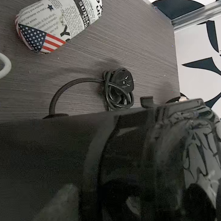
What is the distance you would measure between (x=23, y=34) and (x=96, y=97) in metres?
0.151

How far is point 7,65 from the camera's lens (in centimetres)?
24.7

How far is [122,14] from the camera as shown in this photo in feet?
1.495

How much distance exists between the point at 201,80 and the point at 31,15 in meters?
0.562

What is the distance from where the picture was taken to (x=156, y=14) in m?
0.583

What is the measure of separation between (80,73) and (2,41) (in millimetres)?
121

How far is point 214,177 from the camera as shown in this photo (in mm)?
94

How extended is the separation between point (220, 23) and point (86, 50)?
0.507 meters

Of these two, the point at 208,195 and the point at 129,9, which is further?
the point at 129,9

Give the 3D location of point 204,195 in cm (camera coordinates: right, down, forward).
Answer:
(4.1, 3.4, 8.6)

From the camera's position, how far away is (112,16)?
0.427 m

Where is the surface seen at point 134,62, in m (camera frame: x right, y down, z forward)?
(0.061, -0.109, 0.471)

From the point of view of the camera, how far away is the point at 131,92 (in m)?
0.415

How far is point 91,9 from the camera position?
13.07 inches

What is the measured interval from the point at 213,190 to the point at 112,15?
40.9 centimetres

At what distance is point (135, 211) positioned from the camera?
0.269 ft

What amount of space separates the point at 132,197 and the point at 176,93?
0.586 m

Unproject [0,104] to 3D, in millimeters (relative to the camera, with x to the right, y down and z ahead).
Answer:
(-126, -9, 263)

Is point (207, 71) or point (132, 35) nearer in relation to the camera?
point (132, 35)

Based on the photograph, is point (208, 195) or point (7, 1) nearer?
point (208, 195)

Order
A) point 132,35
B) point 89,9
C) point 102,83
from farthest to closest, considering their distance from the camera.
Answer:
point 132,35 → point 102,83 → point 89,9

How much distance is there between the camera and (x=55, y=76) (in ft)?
1.037

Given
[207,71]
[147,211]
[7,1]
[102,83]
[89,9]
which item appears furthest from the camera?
[207,71]
